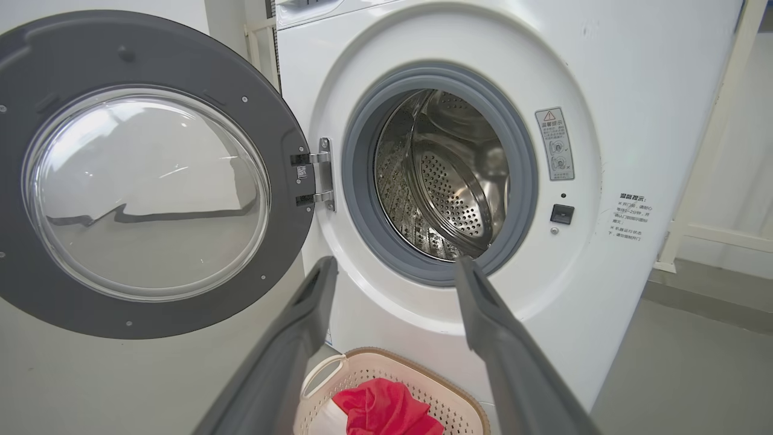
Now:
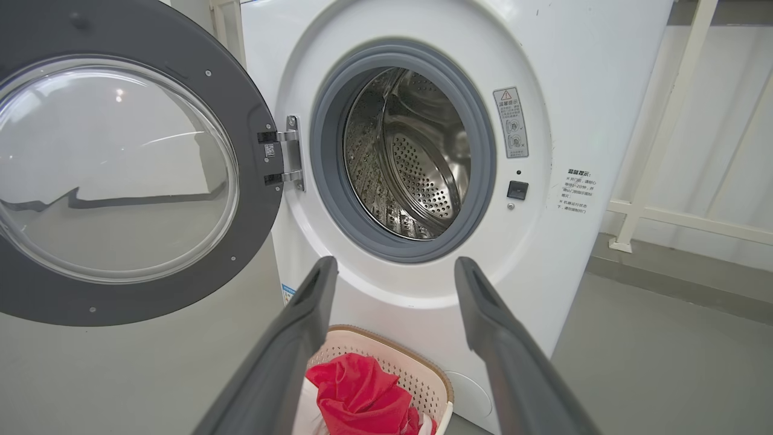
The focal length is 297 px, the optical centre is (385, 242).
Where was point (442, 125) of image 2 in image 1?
[473, 143]
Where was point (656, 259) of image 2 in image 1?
[703, 280]
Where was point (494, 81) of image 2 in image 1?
[536, 101]
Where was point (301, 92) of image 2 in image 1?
[334, 114]
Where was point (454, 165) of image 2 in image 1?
[485, 183]
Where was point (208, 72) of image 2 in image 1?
[244, 98]
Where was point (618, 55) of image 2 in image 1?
[677, 74]
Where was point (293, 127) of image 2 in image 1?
[326, 148]
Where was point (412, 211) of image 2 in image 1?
[441, 229]
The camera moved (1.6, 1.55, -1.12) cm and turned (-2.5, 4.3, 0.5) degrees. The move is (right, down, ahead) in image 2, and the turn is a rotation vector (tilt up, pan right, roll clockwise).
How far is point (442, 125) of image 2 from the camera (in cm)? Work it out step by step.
Match in image 1: (473, 143)
Lens distortion: small
Corrected for the turn = (473, 143) rotated by (2.5, -4.3, -0.5) degrees = (449, 130)
Parallax in x = 449 - 442 = 7 px, too small to triangulate
Depth ≈ 77.0 cm
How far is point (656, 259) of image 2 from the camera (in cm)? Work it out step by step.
Match in image 1: (703, 280)
Lens distortion: too large to triangulate
Depth ≈ 104.3 cm
